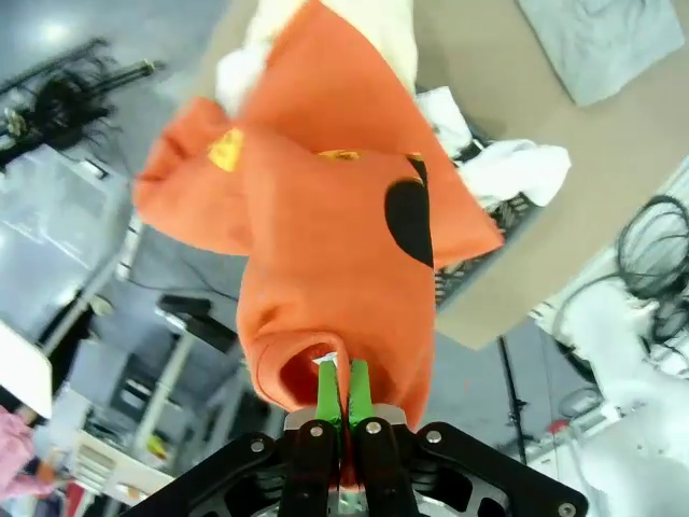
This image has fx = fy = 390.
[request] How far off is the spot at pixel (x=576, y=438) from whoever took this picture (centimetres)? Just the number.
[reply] 222.4
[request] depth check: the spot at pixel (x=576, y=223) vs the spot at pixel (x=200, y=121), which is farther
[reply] spot at pixel (x=576, y=223)
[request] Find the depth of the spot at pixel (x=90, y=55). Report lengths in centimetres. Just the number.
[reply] 117.9
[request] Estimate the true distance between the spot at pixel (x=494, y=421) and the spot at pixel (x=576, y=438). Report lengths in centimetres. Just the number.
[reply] 69.6
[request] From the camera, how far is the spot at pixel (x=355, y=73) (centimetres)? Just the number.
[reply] 24.8
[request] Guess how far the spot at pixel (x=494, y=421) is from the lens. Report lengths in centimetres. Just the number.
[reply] 231.5
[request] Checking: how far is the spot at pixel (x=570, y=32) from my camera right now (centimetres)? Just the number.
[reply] 31.9
